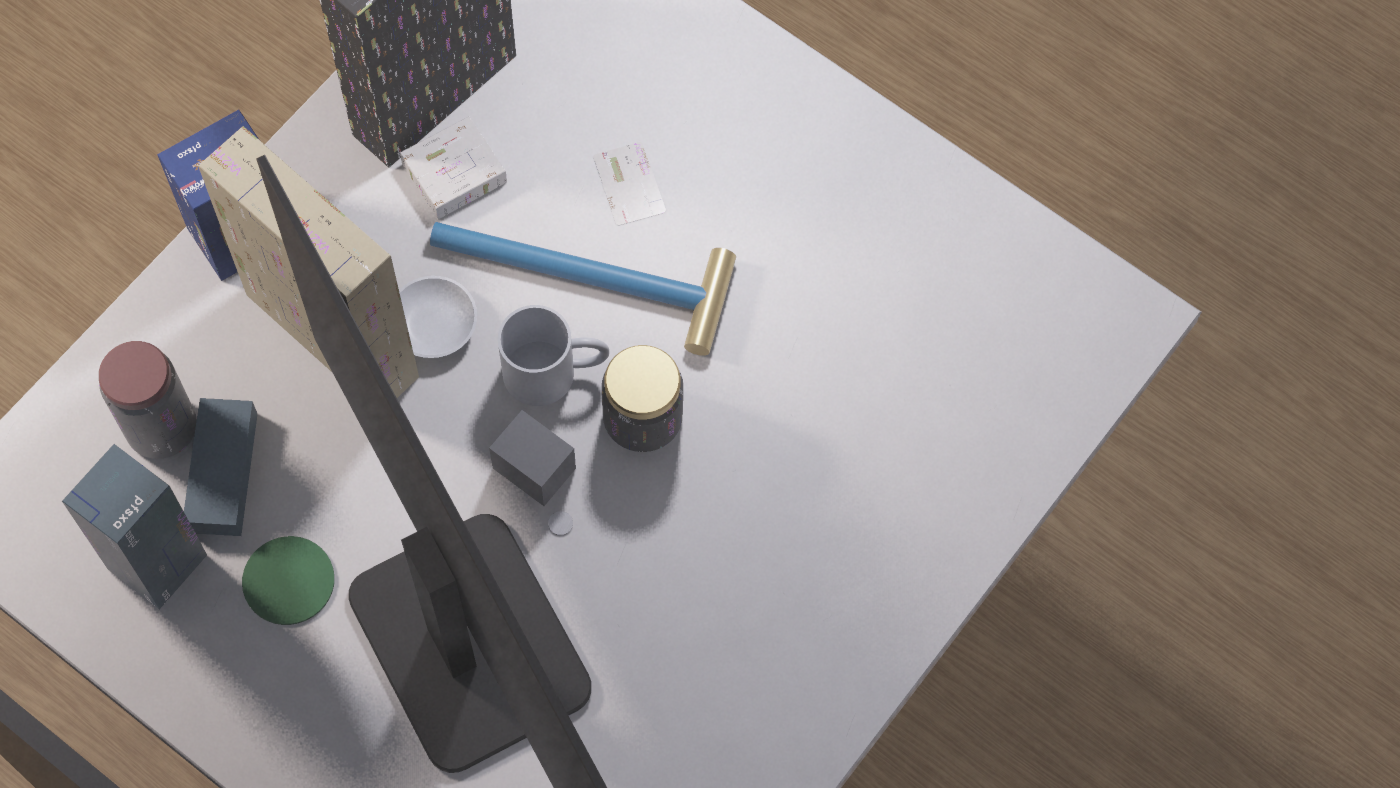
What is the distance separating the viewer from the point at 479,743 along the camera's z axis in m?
2.277

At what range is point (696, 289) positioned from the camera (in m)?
2.442

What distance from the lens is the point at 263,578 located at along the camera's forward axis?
234.0 cm

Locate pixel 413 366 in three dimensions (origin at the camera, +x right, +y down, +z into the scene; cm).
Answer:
(-28.4, -2.7, 239.3)

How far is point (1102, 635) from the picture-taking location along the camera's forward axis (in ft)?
10.637

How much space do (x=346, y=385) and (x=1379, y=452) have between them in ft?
5.615

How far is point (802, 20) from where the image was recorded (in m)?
3.591

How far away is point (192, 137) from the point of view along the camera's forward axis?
7.673 feet

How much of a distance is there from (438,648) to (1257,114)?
176.7cm

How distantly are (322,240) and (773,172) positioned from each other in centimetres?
55.4

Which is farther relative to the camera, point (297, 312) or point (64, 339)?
point (64, 339)

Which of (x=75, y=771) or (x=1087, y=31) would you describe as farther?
(x=1087, y=31)

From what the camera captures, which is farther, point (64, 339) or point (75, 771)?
point (64, 339)

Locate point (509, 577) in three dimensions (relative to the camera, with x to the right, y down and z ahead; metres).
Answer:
(-0.184, 0.178, 2.339)

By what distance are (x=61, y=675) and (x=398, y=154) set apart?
1.067 meters

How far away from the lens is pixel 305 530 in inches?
93.06

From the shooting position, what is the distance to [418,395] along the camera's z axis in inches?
95.25
